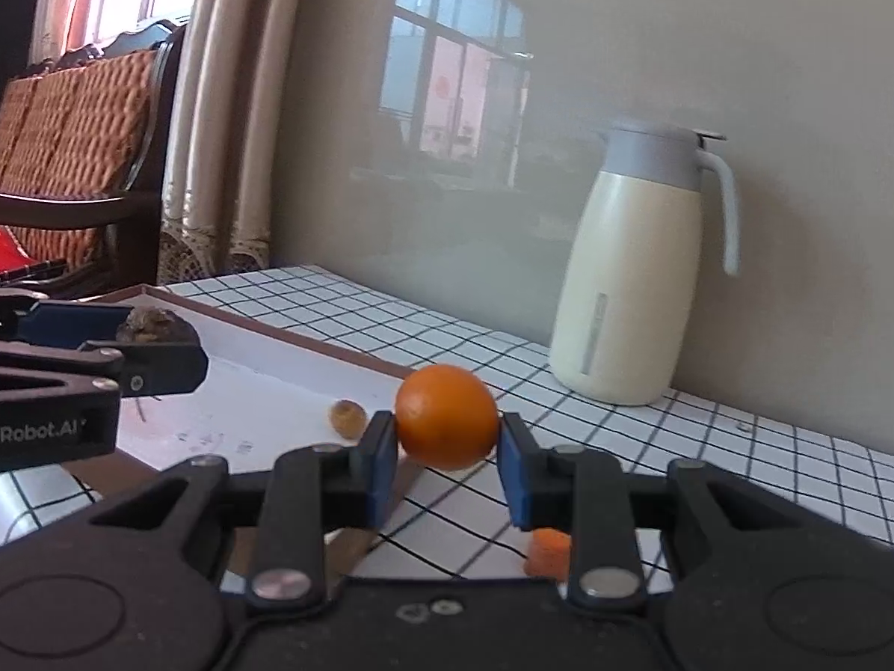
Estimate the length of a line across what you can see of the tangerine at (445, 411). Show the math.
Real span: about 2.9 cm
Endpoints: (440, 363), (453, 469)
Apparent span = sqrt((453 - 440)^2 + (469 - 363)^2) = 107 px
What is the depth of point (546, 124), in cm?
64.0
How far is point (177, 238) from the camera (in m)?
0.82
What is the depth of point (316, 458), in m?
0.10
